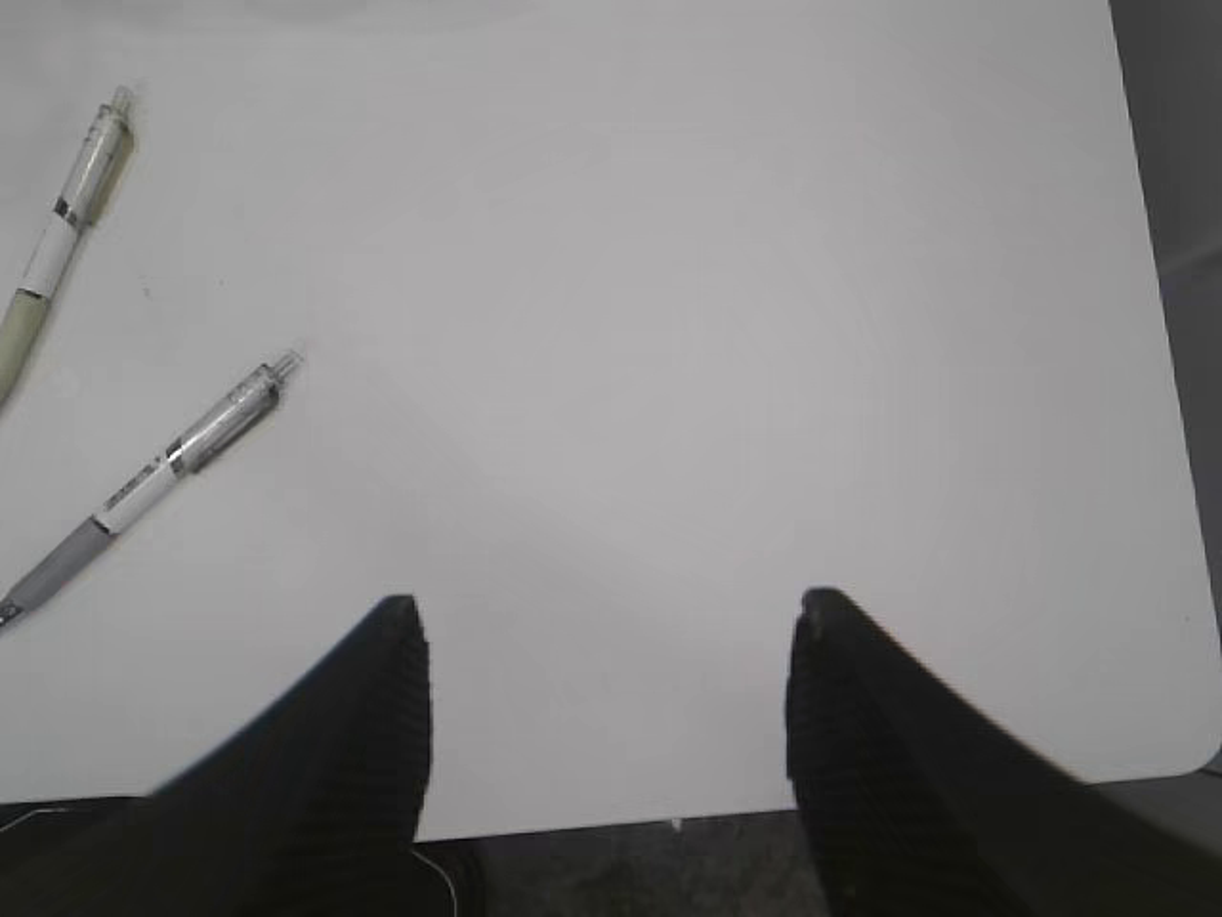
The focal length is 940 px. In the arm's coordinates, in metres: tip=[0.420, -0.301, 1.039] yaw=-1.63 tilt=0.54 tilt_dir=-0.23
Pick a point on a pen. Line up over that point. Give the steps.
Pen: pixel (256, 392)
Where the gripper would land: (527, 553)
Error right in the image ~ -0.106 m
Error up in the image ~ 0.064 m
Image right, in the arm's axes = (cos(yaw), sin(yaw)) = (cos(-1.63), sin(-1.63)) = (-0.059, -0.998)
Image up, in the arm's axes = (-sin(yaw), cos(yaw)) = (0.998, -0.059)
Move = error right * image right + error up * image up = -0.106 * (-0.059, -0.998) + 0.064 * (0.998, -0.059) = (0.070, 0.102) m
Goal = tip + move = (0.420, -0.301) + (0.070, 0.102) = (0.490, -0.199) m
Length of the move = sqrt(0.070**2 + 0.102**2) = 0.124 m
Lined up before moving (within 0.02 m)? 0.124 >= 0.02, so no
